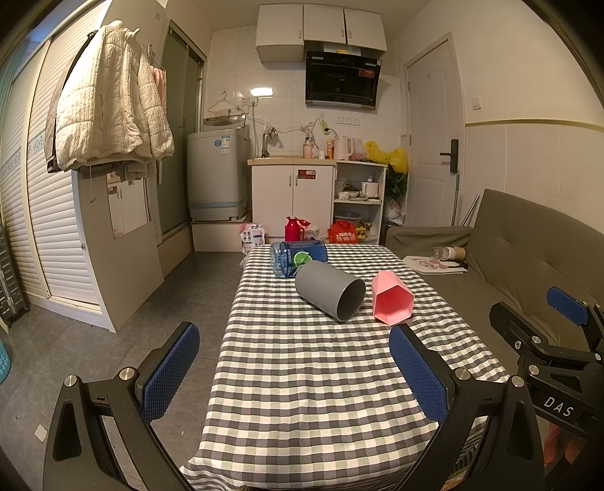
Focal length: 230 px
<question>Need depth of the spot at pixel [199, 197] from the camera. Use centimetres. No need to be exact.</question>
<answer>approximately 186 cm</answer>
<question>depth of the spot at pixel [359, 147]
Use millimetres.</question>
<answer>approximately 1957 mm</answer>
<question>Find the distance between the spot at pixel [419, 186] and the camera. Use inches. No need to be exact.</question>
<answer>approximately 74 in</answer>
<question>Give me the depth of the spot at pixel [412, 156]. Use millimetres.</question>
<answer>approximately 1947 mm</answer>
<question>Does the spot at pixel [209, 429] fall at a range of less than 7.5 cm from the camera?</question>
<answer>no</answer>
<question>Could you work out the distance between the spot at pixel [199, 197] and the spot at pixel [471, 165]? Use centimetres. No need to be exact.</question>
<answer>approximately 213 cm</answer>
